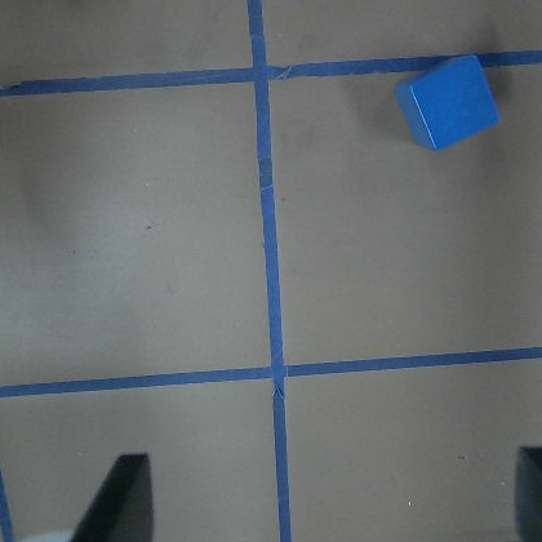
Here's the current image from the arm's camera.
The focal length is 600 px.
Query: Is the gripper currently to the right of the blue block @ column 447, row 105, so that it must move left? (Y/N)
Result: N
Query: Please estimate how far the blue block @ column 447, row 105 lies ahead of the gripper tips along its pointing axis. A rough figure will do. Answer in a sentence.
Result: Looking down the gripper's axis, the fingertips are behind the blue block @ column 447, row 105 by 10in.
